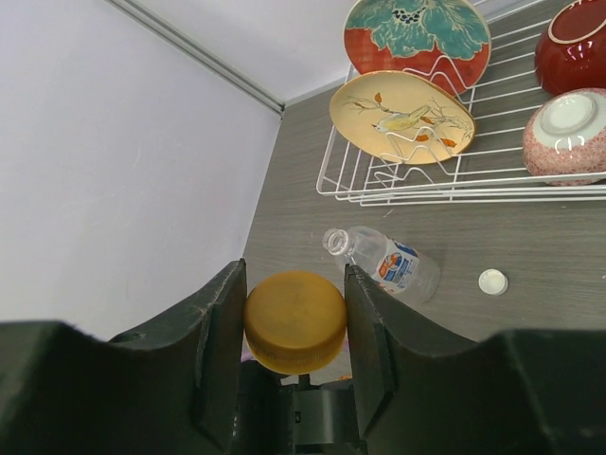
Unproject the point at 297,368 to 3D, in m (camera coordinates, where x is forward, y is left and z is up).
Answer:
(0.125, 0.002, -0.048)

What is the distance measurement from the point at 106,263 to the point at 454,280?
698mm

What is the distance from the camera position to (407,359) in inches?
2.47

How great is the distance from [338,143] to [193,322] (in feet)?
2.43

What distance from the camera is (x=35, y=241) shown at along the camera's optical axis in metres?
0.72

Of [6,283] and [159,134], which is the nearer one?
[6,283]

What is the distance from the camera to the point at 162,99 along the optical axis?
2.862ft

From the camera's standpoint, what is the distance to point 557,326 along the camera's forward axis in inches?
15.80

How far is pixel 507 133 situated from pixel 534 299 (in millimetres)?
228

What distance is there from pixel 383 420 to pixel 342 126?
537mm

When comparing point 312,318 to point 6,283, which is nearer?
point 312,318

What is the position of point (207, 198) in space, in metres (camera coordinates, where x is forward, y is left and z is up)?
(0.950, 0.247, 0.073)

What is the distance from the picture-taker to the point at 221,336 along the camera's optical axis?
0.10m

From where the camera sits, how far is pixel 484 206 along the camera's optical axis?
0.51 meters

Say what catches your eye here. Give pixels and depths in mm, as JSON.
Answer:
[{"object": "orange cap", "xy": [295, 321], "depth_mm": 129}]

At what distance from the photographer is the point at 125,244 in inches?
32.39

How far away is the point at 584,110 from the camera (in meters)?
0.38

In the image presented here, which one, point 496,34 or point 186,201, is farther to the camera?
point 186,201
